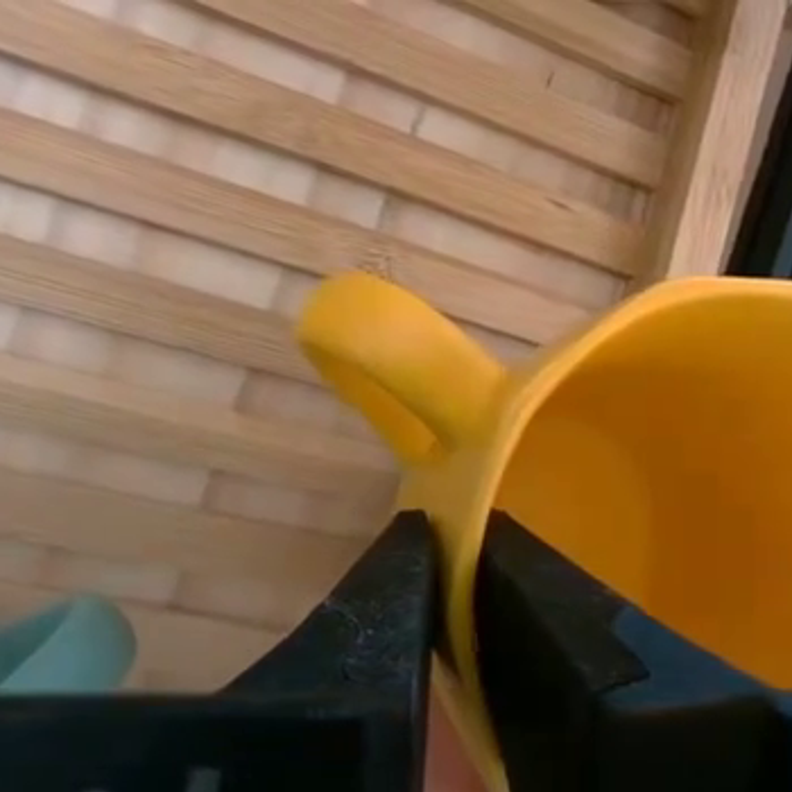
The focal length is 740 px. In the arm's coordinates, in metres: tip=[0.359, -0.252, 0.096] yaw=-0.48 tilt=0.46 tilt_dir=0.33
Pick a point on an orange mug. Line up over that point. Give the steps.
Orange mug: pixel (756, 498)
Going straight down, the gripper lands at: (325, 475)
Offset right in the picture ≈ 0.064 m
Offset up in the picture ≈ 0.002 m
Picture right, in the arm's axes = (cos(yaw), sin(yaw)) = (cos(-0.48), sin(-0.48)) = (0.887, -0.462)
Picture up, in the arm's axes = (-sin(yaw), cos(yaw)) = (0.462, 0.887)
Move = offset right × picture right + offset up × picture up = 0.064 × (0.887, -0.462) + 0.002 × (0.462, 0.887) = (0.058, -0.028) m
Goal = tip + move = (0.359, -0.252) + (0.058, -0.028) = (0.417, -0.280) m
Distance to move = √(0.058² + (-0.028)²) = 0.064 m
Lined up before moving (within 0.02 m)? 0.064 ≥ 0.02, so no
